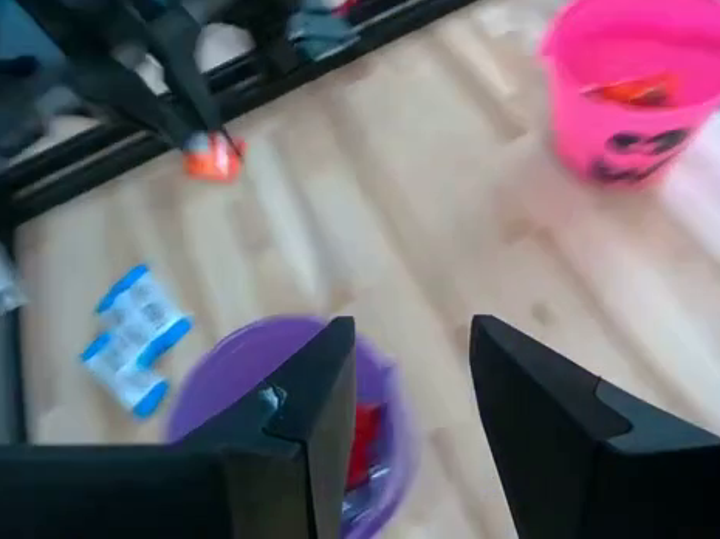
Operator: If the pink cup at pixel (637, 30) slid into the purple cup at pixel (254, 350), which way would the purple cup at pixel (254, 350) get knocked from the camera's view, right or left?
A: left B: right
Robot: A
Operator: Suppose a light puff of air blows the purple cup at pixel (254, 350) slightly toward the camera's right. Do the purple cup at pixel (254, 350) and the pink cup at pixel (637, 30) end up further apart or closer together?
A: closer together B: further apart
Robot: A
